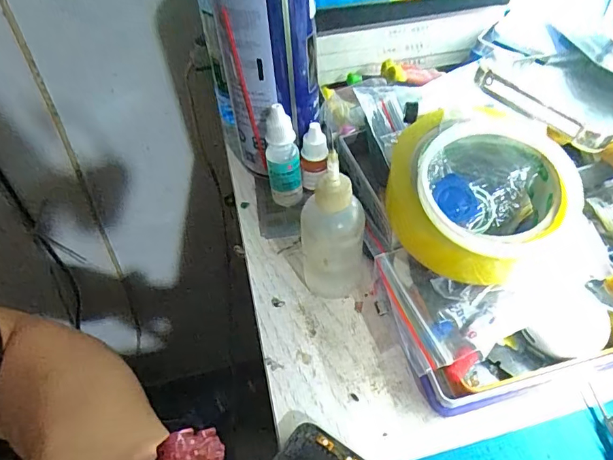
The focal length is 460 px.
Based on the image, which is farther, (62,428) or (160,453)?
(62,428)

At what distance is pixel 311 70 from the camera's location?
30.6 centimetres

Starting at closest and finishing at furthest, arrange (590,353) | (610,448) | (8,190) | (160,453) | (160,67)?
1. (160,453)
2. (610,448)
3. (590,353)
4. (160,67)
5. (8,190)

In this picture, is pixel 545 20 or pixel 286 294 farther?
pixel 545 20

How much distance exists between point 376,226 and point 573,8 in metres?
0.293

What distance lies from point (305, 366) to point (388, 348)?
0.162ft

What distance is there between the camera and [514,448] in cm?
22.4

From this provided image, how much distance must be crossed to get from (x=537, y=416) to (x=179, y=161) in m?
0.525

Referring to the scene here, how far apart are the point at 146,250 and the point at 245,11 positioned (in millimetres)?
531

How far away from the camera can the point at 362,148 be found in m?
0.332

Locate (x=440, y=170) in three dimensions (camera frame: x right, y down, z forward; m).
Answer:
(0.076, -0.034, 0.258)

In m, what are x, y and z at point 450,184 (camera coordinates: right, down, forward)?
(0.083, -0.026, 0.259)

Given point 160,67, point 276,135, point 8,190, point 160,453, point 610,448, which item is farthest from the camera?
point 8,190

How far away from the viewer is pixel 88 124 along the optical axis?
55.3 centimetres

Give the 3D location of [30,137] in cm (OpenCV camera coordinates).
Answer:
(-31.2, -10.5, 54.2)

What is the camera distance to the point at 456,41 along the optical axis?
423 millimetres

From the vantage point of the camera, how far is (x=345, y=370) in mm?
257

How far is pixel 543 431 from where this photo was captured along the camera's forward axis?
0.228 metres

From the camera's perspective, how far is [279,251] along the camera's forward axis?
0.319 m

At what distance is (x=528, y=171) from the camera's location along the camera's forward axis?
25.4 cm

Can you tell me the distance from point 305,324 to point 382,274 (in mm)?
56

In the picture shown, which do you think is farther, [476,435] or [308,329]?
[308,329]

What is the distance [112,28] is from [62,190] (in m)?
0.211
